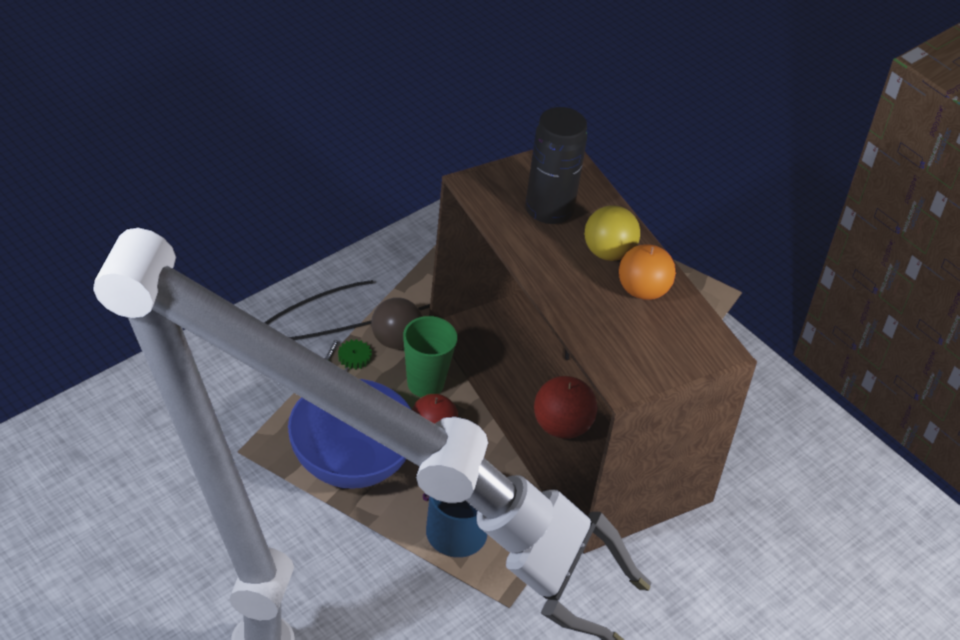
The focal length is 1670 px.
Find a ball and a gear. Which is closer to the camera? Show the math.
Ball: pixel (612, 232), depth ~ 198.5 cm
Gear: pixel (354, 354), depth ~ 224.0 cm
Compare the depths: 198.5 < 224.0
Closer: ball
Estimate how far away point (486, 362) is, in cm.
225.9
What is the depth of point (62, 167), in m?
3.751
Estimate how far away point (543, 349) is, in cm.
228.4
